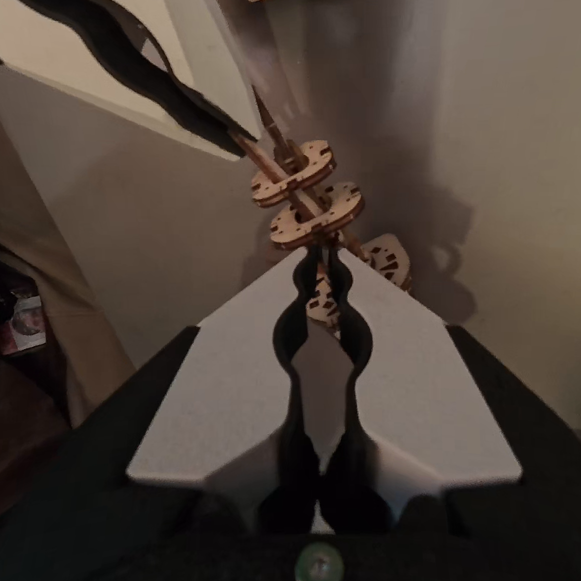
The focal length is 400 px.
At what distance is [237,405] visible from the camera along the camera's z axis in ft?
0.252

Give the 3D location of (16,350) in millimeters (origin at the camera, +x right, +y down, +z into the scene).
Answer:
(-283, 63, 451)

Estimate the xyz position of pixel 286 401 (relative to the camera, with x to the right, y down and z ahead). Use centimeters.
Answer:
(0.0, 2.1, 7.7)

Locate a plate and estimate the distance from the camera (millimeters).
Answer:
(390,258), 151 millimeters

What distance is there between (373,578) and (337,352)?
0.171 metres

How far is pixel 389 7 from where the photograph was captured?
0.138 meters

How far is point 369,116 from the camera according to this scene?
0.158m

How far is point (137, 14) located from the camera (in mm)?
100

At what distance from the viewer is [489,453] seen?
0.064m

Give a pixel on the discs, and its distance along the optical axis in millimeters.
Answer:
[294,169], 134 millimeters

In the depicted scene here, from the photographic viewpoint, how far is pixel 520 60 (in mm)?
125

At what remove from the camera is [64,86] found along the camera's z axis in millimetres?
117

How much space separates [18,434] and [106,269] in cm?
19.3

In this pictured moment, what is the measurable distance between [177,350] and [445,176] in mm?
119

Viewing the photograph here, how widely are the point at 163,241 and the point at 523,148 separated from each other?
0.197 meters

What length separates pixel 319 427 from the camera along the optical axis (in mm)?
251
